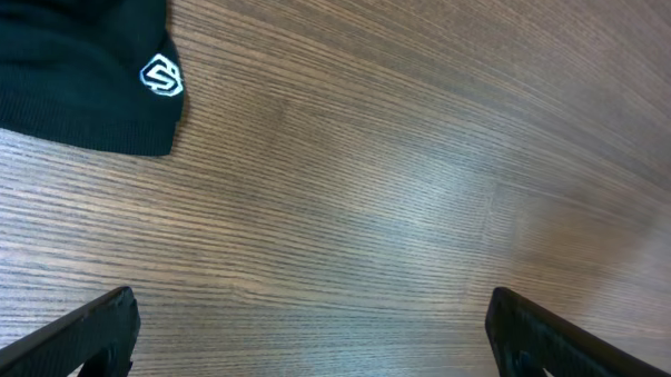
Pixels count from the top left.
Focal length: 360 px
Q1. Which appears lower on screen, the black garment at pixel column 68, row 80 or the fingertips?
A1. The fingertips are lower in the image.

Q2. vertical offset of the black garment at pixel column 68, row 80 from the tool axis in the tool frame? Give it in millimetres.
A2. It's 47 millimetres up.

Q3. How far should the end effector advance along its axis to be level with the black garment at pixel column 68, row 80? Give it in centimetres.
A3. 5.9 centimetres from the fingertips.

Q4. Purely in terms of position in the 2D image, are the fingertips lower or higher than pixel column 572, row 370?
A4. The fingertips are higher in the 2D image.

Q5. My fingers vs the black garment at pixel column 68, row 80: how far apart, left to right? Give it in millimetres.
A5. 88 millimetres left, more or less.

